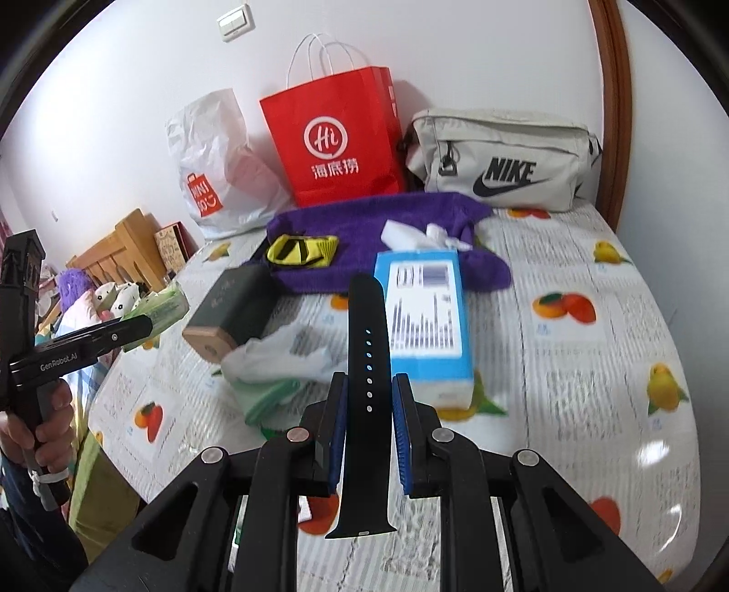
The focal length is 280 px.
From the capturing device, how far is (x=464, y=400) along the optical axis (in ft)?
0.699

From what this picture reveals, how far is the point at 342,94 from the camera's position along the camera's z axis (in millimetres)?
372

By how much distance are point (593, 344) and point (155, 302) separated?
0.424 m

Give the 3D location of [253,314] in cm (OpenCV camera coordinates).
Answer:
(-14.2, 0.6, 32.1)

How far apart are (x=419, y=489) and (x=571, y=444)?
0.202 m

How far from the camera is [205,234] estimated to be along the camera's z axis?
0.597 meters

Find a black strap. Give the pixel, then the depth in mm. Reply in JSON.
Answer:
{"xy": [367, 364], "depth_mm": 122}

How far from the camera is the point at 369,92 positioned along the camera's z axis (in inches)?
14.29

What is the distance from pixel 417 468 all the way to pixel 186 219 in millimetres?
1026

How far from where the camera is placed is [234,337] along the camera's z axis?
285 millimetres

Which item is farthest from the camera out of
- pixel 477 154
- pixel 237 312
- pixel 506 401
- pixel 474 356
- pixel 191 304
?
pixel 191 304

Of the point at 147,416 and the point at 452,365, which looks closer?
the point at 452,365

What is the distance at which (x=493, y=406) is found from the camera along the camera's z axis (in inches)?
8.63

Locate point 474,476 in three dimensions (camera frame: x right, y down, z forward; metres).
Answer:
(0.027, 0.043, 0.060)

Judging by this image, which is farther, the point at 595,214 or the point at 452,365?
the point at 595,214

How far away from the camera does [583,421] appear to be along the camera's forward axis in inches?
7.16

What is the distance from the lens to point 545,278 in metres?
0.309

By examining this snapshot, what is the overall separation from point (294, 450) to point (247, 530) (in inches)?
1.24
